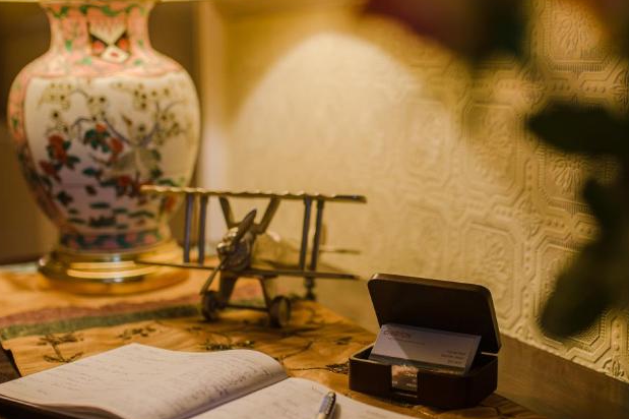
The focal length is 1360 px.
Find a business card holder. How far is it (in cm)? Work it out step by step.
Position in the image: (433, 316)
Endpoints: (368, 291), (497, 376)
Size in pixels = √((497 - 368)² + (376 - 291)²) = 154 px
Real size ≈ 12.7 cm
Depth = focal length · real size / size in pixels = 1360 · 12.7 / 154 = 112.2 cm
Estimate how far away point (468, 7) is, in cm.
68.6
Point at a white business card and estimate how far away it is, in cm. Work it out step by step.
Position in the image: (425, 347)
Endpoints: (375, 342), (475, 353)
Size in pixels = √((475 - 375)² + (353 - 342)²) = 101 px
Real size ≈ 8.3 cm
Depth = focal length · real size / size in pixels = 1360 · 8.3 / 101 = 111.8 cm
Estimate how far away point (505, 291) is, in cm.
139.6
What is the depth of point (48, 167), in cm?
144.0
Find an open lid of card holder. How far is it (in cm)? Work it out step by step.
Position in the image: (437, 307)
Endpoints: (368, 288), (497, 322)
Size in pixels = √((497 - 368)² + (322 - 288)²) = 133 px
Real size ≈ 11.0 cm
Depth = focal length · real size / size in pixels = 1360 · 11.0 / 133 = 112.5 cm
